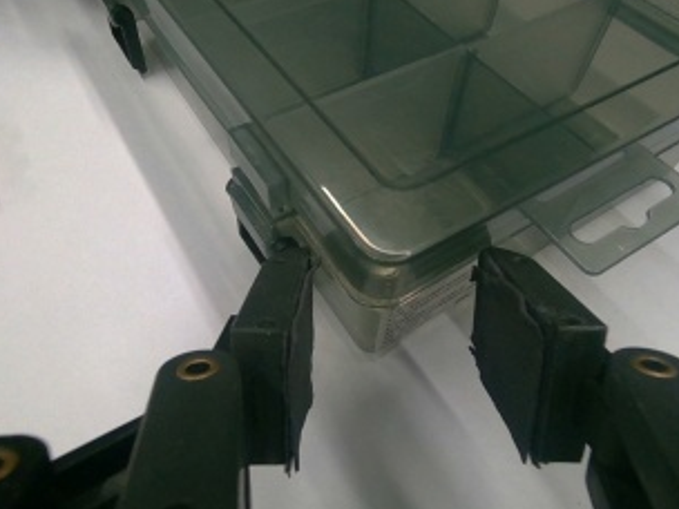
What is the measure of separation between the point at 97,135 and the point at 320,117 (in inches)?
4.02

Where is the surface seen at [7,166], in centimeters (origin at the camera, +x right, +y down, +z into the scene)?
(-11.1, -3.0, 16.5)

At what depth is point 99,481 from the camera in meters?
0.061

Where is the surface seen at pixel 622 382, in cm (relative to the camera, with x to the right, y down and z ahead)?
(3.6, 1.7, 6.1)

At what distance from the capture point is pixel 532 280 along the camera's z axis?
8.0cm

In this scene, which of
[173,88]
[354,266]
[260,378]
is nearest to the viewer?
[260,378]

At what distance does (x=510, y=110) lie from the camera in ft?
0.386

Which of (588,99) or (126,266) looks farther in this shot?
(126,266)

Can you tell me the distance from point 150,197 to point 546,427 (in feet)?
0.437

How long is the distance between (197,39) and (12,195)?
8.3 centimetres

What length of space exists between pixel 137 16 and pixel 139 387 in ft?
0.437

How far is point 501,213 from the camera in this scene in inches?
3.57

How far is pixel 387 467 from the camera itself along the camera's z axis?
112mm

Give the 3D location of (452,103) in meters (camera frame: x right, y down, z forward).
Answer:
(0.028, -0.037, 0.119)

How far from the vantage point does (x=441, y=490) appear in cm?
11.0

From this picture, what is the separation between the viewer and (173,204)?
15.6 centimetres

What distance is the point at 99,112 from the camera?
0.180 metres

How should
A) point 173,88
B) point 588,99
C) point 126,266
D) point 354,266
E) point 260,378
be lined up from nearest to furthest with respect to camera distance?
point 260,378 < point 354,266 < point 588,99 < point 126,266 < point 173,88

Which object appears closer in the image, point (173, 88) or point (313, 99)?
point (313, 99)

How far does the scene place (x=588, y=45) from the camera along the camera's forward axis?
0.448 feet

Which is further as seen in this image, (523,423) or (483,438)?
(483,438)

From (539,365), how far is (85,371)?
0.110m

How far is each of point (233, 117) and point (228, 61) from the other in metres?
0.016
